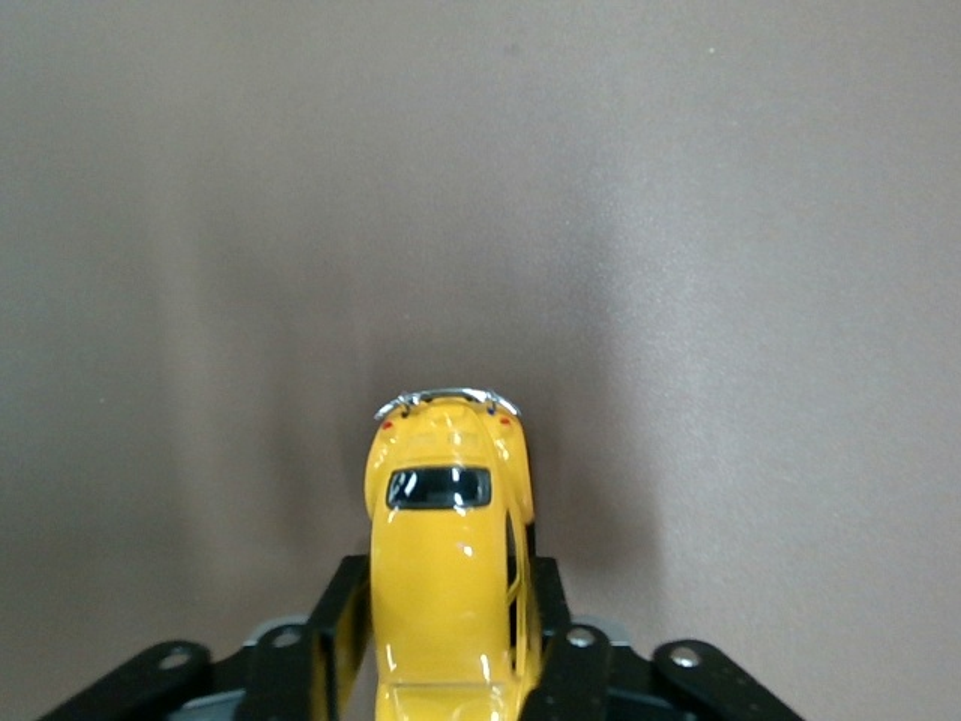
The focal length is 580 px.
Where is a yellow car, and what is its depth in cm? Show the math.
Pixel: (448, 499)
Opposite edges: (371, 560), (530, 551)
Apparent span = √((530 - 371)² + (560 - 551)²) = 159 px
Physical span ≈ 4.1 cm
Depth = focal length · physical span / apparent span = 580 · 4.1 / 159 = 15.0 cm
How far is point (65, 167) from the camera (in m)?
0.180
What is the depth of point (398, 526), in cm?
14.4
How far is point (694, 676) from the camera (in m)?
0.101
